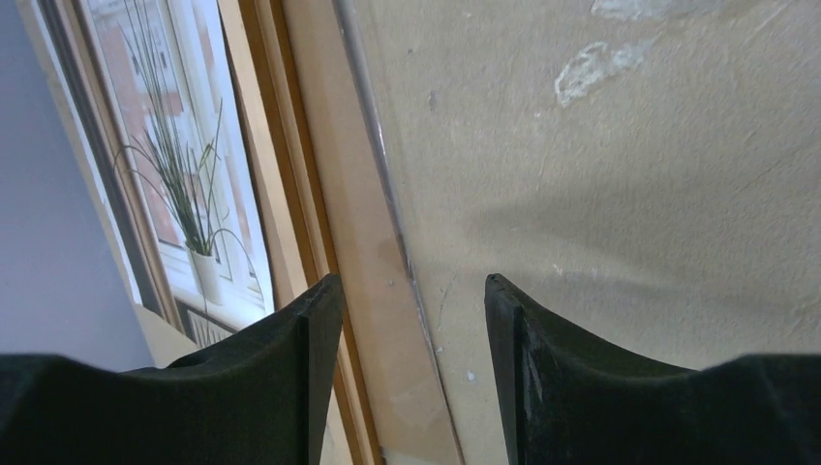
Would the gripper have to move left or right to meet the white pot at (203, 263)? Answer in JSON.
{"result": "left"}

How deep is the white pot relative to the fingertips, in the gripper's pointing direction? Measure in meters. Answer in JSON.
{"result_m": 0.118}

